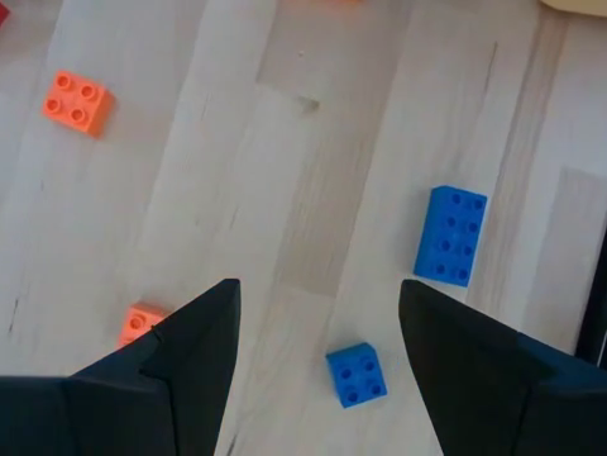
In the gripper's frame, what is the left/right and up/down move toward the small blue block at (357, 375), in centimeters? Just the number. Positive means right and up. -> [4.1, -12.6]
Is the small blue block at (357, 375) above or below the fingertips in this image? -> below
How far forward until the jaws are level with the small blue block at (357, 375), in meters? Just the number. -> 0.126
